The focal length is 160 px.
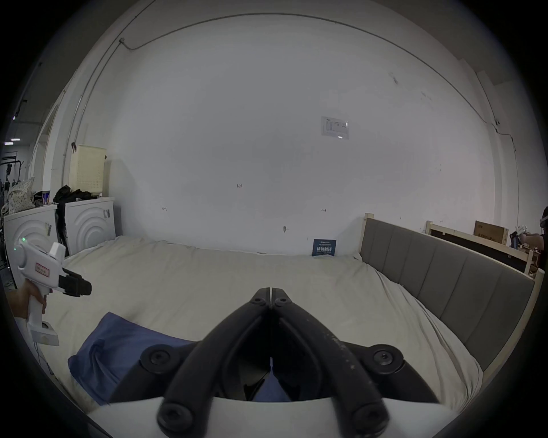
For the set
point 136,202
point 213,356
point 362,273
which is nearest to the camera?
point 213,356

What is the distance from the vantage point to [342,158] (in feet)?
3.49

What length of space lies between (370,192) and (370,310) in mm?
909

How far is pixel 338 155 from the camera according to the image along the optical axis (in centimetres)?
106.3

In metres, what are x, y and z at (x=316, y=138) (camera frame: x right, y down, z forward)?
(0.305, -0.581, 1.048)

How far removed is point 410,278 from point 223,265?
0.95 meters

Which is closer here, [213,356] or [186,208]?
[213,356]

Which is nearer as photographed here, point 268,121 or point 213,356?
point 213,356

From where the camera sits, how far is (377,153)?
1051 mm

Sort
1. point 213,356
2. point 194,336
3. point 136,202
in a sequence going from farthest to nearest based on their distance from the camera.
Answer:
1. point 136,202
2. point 194,336
3. point 213,356

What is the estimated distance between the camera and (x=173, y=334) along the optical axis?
0.33 m

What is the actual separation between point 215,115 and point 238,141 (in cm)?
30.9

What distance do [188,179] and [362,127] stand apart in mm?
1423

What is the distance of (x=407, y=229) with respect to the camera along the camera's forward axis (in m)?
0.63

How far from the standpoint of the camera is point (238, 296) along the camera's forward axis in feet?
1.92

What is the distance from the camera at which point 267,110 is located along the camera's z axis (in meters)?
1.02

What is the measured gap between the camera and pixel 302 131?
1.04 meters

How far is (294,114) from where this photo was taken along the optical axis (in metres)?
1.02

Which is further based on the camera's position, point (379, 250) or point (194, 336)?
point (379, 250)

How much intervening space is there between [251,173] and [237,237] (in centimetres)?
46.6

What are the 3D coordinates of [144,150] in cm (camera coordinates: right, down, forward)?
(-116.3, -62.1, 105.3)

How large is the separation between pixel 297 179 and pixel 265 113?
1.791 feet

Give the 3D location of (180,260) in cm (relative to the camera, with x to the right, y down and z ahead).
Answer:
(-54.2, 23.9, 81.7)
